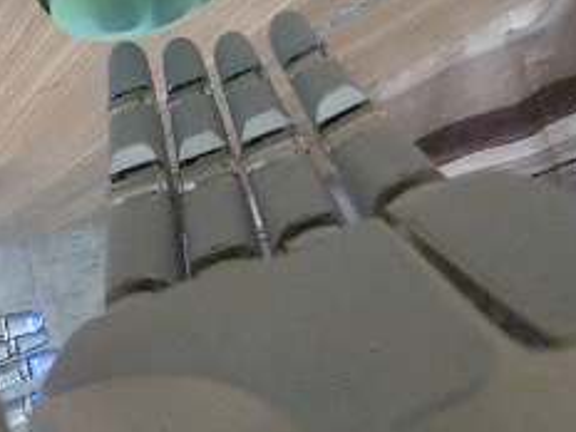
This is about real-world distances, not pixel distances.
The direct distance between the spot at pixel <515, 162> and the spot at pixel <68, 43> works out to 45.5 centimetres.
The spot at pixel <450, 127> sits 61.7 centimetres from the camera.
In this photo, of the spot at pixel <68, 43> and the spot at pixel <316, 6>, the one closer to the camera is the spot at pixel <68, 43>.
The spot at pixel <564, 90> and the spot at pixel <316, 6> sit about 29.7 centimetres from each other.
The spot at pixel <311, 21> lies at a distance from the spot at pixel <53, 165> of about 27.2 centimetres.
